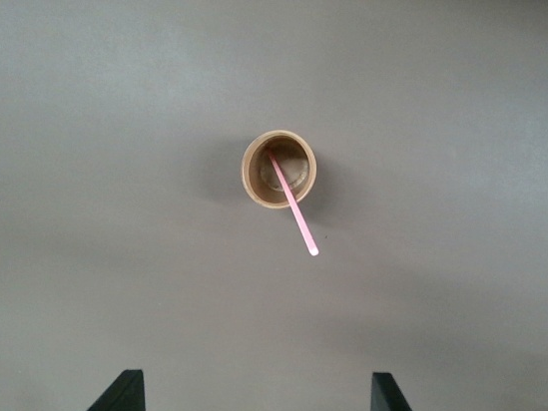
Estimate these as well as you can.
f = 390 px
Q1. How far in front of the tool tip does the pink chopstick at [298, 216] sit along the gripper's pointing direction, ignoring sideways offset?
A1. Approx. 240 mm.

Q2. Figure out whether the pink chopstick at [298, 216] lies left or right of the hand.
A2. Right.

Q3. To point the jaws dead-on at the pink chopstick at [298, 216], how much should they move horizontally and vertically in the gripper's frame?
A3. 25 mm to the right and 57 mm up.

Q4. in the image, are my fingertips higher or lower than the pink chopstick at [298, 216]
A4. Lower.

